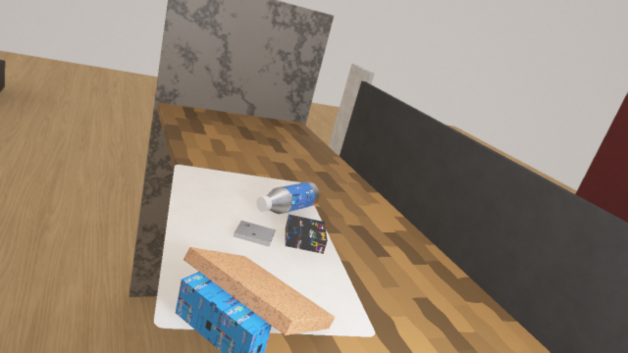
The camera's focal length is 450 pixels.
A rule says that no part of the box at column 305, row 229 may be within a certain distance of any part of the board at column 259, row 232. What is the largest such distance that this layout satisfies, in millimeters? About 20 mm
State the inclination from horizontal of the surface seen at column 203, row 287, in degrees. About 1°
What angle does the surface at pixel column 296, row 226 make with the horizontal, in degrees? About 0°
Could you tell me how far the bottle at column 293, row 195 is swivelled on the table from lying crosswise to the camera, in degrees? About 48°
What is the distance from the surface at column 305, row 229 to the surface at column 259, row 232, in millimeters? About 84 mm
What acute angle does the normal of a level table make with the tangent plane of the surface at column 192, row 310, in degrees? About 0°
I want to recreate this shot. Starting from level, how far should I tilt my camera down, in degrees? About 21°
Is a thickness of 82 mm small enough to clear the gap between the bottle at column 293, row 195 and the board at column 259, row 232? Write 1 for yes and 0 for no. 0
